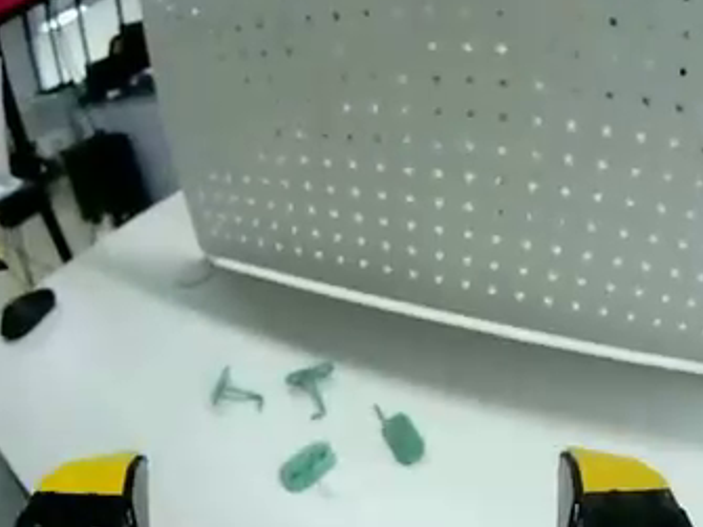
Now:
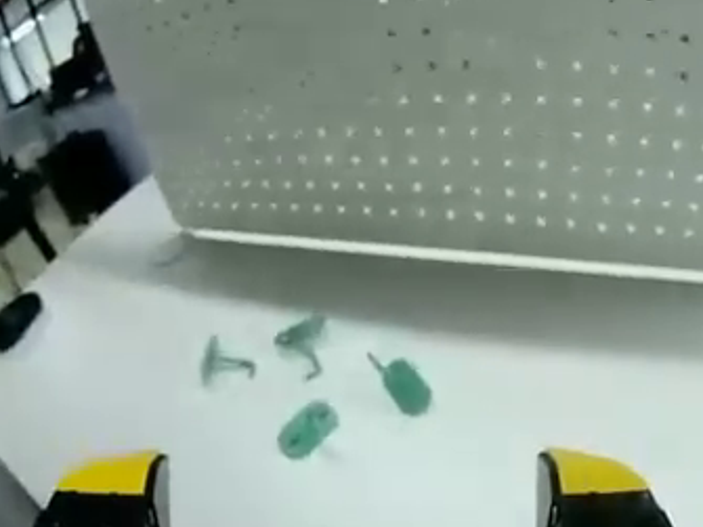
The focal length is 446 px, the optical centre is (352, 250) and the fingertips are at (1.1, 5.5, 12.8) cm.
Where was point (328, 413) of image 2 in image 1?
[328, 454]
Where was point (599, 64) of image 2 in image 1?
[627, 132]
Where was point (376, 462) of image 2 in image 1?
[372, 506]
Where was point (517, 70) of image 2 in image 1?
[547, 131]
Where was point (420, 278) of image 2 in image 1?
[428, 338]
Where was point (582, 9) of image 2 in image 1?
[617, 78]
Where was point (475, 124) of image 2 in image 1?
[499, 175]
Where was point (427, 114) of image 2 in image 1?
[454, 169]
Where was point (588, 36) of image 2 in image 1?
[618, 103]
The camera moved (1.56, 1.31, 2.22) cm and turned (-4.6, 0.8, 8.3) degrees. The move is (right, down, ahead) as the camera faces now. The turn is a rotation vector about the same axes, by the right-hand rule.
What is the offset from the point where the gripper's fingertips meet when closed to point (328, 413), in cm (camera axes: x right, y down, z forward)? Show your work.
Same point in image 1: (328, 454)
Lens distortion: too large to triangulate
Estimated depth ≈ 29.1 cm
Right of the camera ≈ -1.7 cm
Down from the camera ≈ 11.2 cm
Offset = (right, down, depth) - fingertips = (-1.7, 11.2, 29.1) - (1.1, 5.5, 12.8) = (-2.8, 5.7, 16.3) cm
Would the fingertips close on that exact spot? no
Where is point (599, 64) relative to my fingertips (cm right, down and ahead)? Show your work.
Same point in image 1: (627, 132)
Lens distortion: too large to triangulate
Estimated depth ≈ 24.0 cm
Right of the camera ≈ 16.1 cm
Down from the camera ≈ -12.2 cm
Offset = (right, down, depth) - fingertips = (16.1, -12.2, 24.0) - (1.1, 5.5, 12.8) = (15.0, -17.7, 11.2) cm
Would the fingertips close on that exact spot? no
